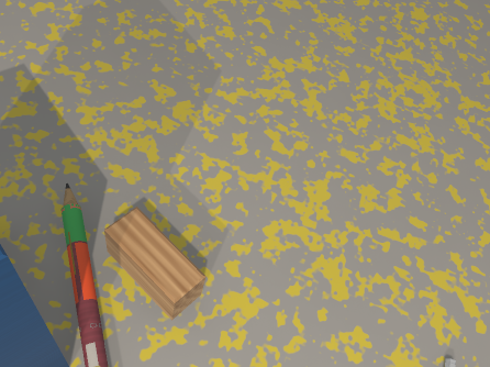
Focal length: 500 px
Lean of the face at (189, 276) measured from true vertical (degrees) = 90
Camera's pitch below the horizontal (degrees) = 56
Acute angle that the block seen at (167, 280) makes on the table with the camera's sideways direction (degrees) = 44
